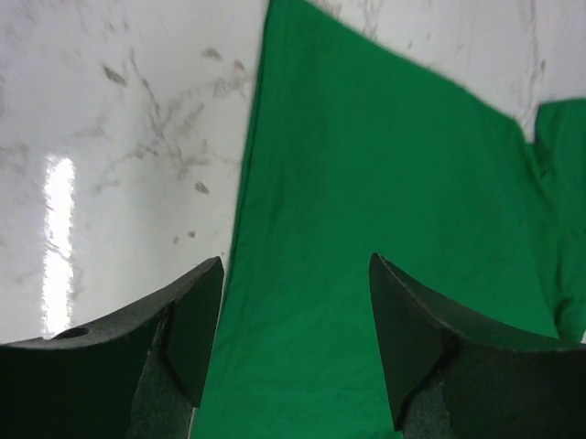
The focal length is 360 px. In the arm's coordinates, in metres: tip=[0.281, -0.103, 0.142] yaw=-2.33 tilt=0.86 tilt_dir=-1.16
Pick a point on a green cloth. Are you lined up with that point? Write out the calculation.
Green cloth: at (373, 155)
Where the gripper would land if lowered straight down: (224, 229)
Error right in the picture: about 0.128 m
Error up in the picture: about 0.057 m
Picture right, in the arm's axes = (cos(yaw), sin(yaw)) = (cos(-2.33), sin(-2.33)) = (-0.688, -0.725)
Picture up, in the arm's axes = (-sin(yaw), cos(yaw)) = (0.725, -0.688)
Move = error right * picture right + error up * picture up = 0.128 * (-0.688, -0.725) + 0.057 * (0.725, -0.688) = (-0.047, -0.132) m
New position = tip + move = (0.281, -0.103) + (-0.047, -0.132) = (0.234, -0.235) m
Length of the move = sqrt((-0.047)^2 + (-0.132)^2) = 0.140 m
Lined up (within 0.02 m)? 0.140 >= 0.02, so no
